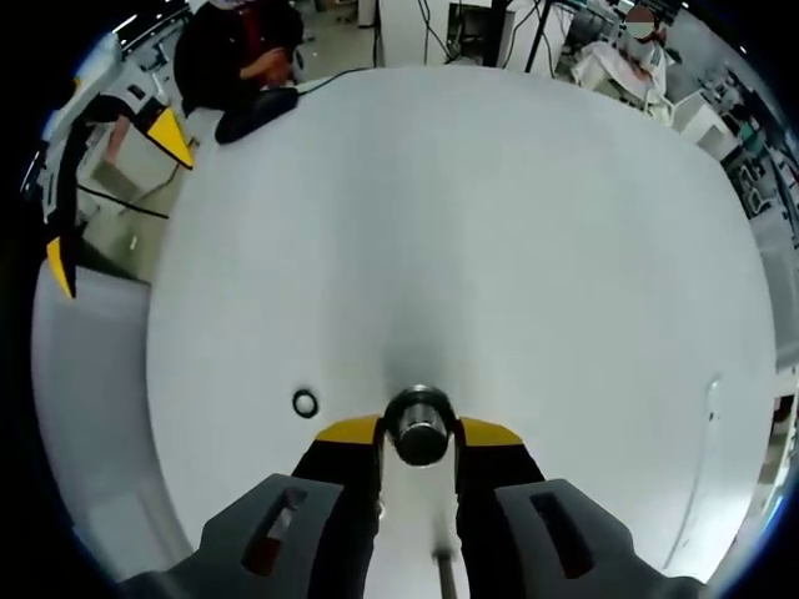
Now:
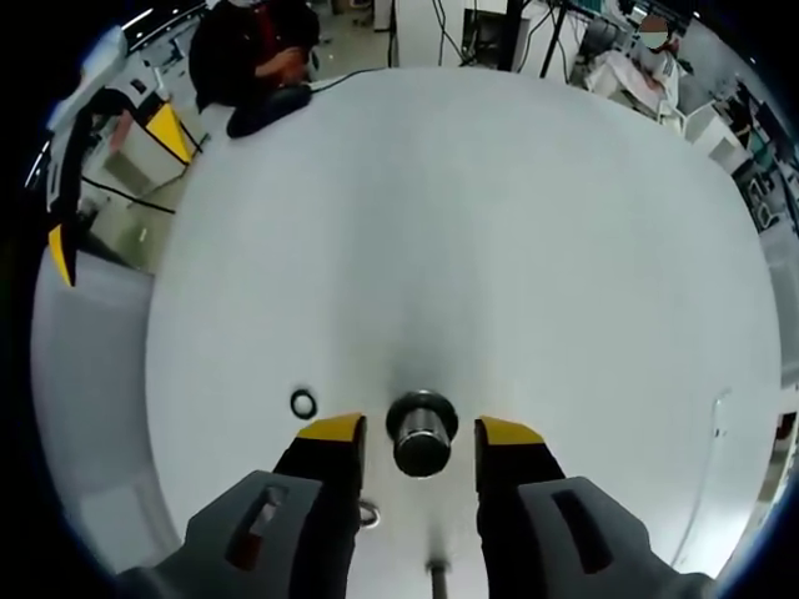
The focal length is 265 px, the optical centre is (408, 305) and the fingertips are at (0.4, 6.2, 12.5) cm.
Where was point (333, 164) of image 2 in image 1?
[324, 166]
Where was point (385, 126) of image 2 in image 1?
[372, 127]
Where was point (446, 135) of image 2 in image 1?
[433, 135]
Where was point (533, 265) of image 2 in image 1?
[519, 262]
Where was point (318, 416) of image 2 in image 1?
[325, 416]
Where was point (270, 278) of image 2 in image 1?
[267, 282]
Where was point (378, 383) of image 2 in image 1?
[376, 381]
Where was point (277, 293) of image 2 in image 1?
[275, 296]
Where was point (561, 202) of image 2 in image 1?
[546, 199]
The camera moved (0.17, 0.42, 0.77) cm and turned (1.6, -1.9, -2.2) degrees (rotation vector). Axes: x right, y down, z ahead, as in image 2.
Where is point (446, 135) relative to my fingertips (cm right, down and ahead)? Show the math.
Match in image 1: (433, 135)
Lens distortion: too large to triangulate
Depth by eye ≈ 19.4 cm
Right of the camera ≈ 3.3 cm
Down from the camera ≈ -14.7 cm
Offset = (right, down, depth) - fingertips = (3.3, -14.7, 19.4) - (0.4, 6.2, 12.5) = (2.9, -20.9, 6.9) cm
Between the fingers? no
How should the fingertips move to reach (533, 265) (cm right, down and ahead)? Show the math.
Match in image 1: (519, 262)
Lens distortion: small
Without the rotation = (519, 262) rotated by (-1.6, 1.9, 2.2) degrees = (530, 273)
Parallax in y = 273 - 265 = 8 px, too small to triangulate
Depth by eye ≈ 15.9 cm
Right of the camera ≈ 8.2 cm
Down from the camera ≈ -2.6 cm
Offset = (right, down, depth) - fingertips = (8.2, -2.6, 15.9) - (0.4, 6.2, 12.5) = (7.8, -8.8, 3.4) cm
Between the fingers? no
